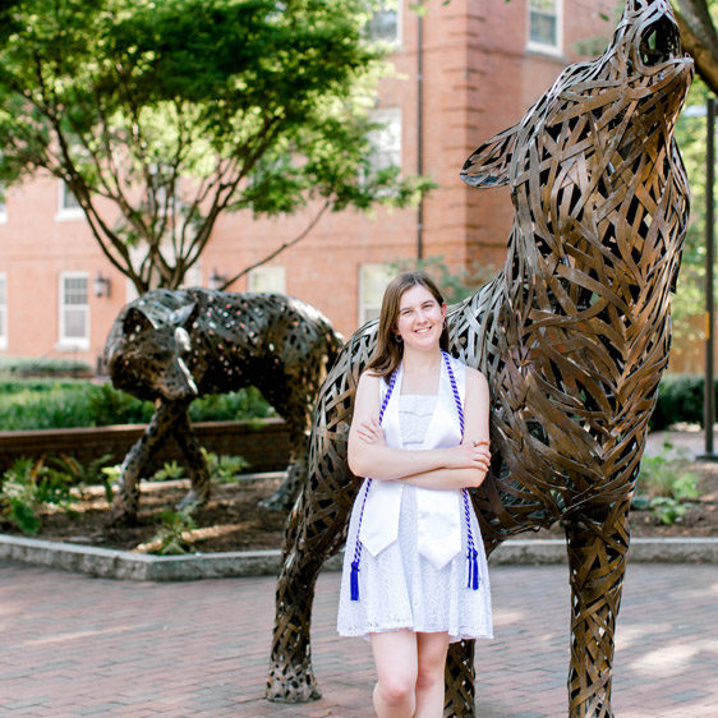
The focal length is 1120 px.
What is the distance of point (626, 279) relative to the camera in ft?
12.4

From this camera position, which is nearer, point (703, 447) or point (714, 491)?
point (714, 491)

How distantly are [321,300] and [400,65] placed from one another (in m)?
5.80

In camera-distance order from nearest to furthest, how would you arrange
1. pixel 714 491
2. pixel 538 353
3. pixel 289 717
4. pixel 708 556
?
pixel 538 353 < pixel 289 717 < pixel 708 556 < pixel 714 491

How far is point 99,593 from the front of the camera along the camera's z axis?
26.4 feet

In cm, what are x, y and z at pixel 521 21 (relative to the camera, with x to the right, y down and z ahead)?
(377, -781, 2595)

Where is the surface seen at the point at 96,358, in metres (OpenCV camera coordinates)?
(-7.21, -0.02, 30.82)

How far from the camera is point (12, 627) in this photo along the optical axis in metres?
7.02

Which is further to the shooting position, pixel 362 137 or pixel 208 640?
pixel 362 137

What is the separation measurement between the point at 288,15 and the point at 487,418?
11211 mm

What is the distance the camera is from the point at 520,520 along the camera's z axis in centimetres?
421

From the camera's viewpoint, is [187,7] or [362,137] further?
[362,137]

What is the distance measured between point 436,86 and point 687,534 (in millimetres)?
17069

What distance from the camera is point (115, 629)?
6931 millimetres

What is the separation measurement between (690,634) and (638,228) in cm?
386

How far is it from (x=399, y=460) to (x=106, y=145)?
1276cm

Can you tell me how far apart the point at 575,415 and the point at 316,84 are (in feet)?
36.1

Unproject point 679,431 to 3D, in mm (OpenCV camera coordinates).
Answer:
(6374, 1438, 22300)

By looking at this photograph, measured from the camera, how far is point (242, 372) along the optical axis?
10.0 m

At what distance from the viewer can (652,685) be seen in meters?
5.69

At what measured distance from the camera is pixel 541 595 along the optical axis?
26.3 feet

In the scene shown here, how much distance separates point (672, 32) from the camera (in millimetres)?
3814

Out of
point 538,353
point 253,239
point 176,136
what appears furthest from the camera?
point 253,239
